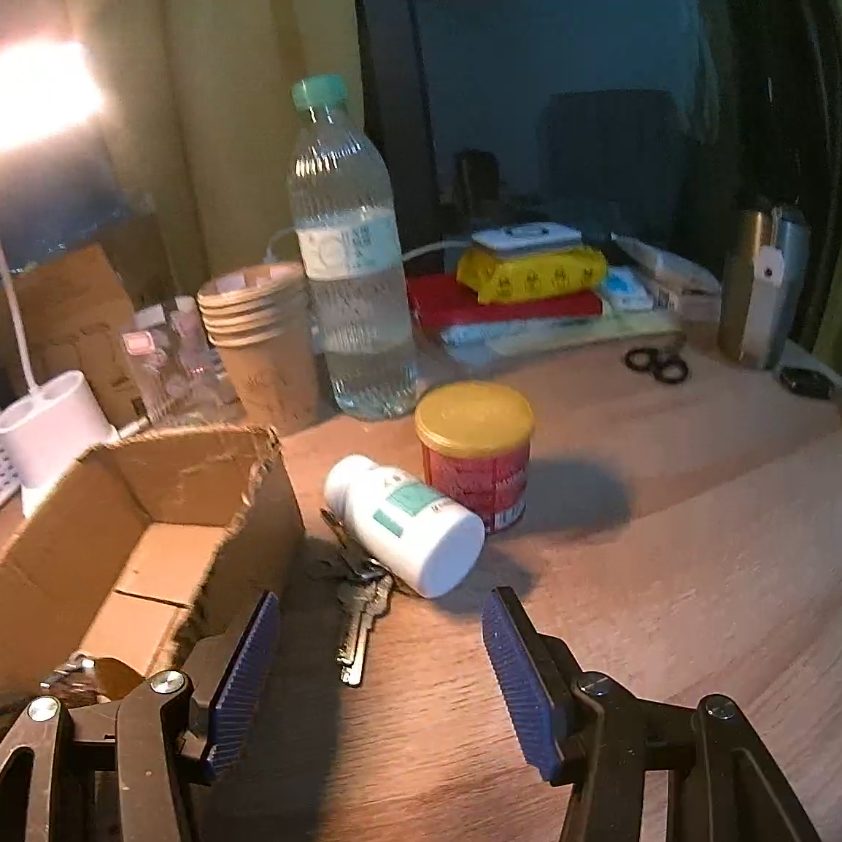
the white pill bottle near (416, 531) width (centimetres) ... 3.9
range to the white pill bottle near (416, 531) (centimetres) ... 18.2
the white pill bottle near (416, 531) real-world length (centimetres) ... 8.3
